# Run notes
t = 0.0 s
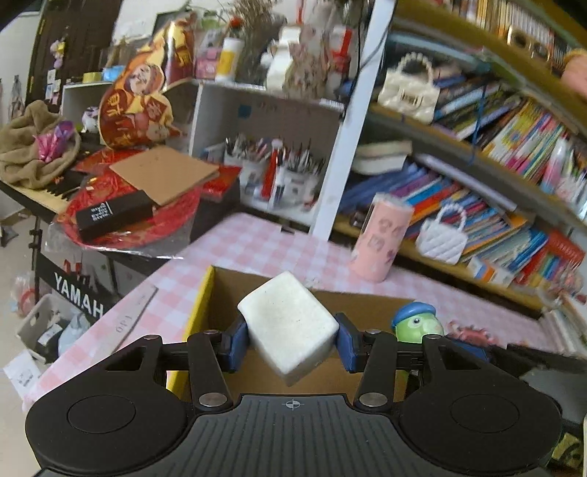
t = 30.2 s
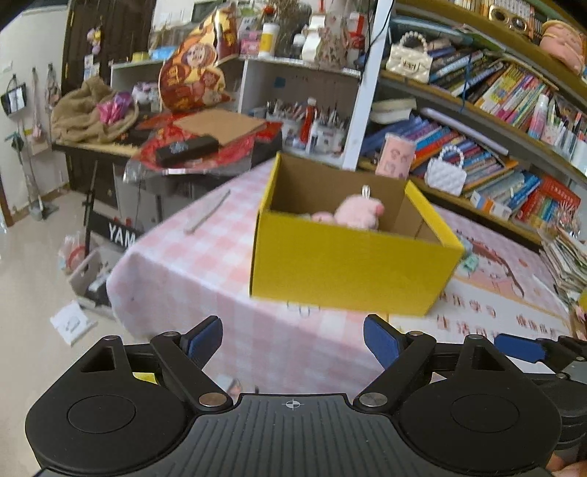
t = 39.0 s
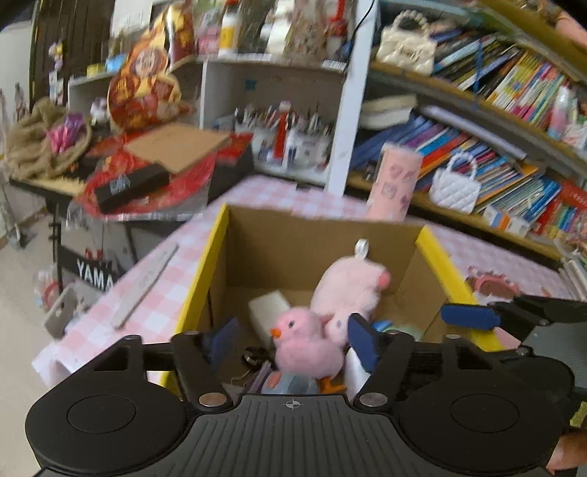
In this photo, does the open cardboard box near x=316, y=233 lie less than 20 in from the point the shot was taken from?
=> yep
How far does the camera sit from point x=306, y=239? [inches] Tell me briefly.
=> It's 12.4 in away.
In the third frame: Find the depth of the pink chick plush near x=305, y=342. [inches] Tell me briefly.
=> That's 9.1 in.
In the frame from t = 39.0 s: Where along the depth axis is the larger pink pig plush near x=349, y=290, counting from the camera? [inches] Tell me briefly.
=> It's roughly 11.1 in from the lens.
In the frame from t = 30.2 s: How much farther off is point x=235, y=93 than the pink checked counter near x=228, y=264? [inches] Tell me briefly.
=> 18.9 in.
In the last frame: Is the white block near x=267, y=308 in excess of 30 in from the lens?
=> nope
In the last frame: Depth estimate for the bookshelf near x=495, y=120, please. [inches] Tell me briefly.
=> I'd say 20.2 in.
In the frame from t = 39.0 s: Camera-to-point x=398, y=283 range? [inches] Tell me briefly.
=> Somewhere near 14.1 in.
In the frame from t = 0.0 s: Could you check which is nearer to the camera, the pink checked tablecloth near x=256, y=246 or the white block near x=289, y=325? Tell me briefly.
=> The nearer one is the white block.
